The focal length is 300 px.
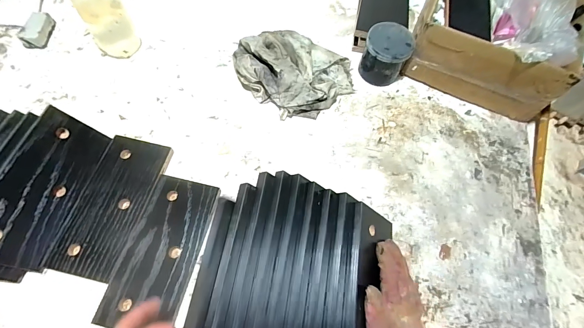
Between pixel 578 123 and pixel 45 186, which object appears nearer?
pixel 45 186

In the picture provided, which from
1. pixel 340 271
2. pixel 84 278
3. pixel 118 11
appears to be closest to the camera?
pixel 340 271

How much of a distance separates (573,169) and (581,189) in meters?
0.04

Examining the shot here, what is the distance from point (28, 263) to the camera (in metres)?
0.39

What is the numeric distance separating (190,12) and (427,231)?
637mm

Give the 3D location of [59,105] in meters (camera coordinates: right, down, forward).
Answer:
(-0.395, -0.100, 0.515)

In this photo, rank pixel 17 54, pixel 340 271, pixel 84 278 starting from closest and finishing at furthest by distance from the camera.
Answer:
pixel 340 271 → pixel 84 278 → pixel 17 54

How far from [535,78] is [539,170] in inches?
6.28

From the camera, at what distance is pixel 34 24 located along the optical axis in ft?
1.81

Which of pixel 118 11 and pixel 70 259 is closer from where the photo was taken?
pixel 70 259

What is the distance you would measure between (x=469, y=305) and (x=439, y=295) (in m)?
0.04

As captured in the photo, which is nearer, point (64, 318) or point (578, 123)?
point (64, 318)

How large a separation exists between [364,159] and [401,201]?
8.9cm

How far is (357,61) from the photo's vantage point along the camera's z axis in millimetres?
601

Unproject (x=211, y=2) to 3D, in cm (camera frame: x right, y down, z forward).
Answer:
(-18.2, -36.6, 68.7)

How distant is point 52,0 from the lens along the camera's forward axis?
615 mm

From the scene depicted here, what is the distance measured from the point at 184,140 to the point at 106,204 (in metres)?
0.15

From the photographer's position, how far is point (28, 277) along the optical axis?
401 mm

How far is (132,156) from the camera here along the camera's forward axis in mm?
468

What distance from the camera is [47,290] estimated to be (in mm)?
396

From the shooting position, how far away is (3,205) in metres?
0.37

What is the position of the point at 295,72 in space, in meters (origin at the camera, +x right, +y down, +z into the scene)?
(0.007, -0.155, 0.511)

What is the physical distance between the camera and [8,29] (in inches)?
22.80
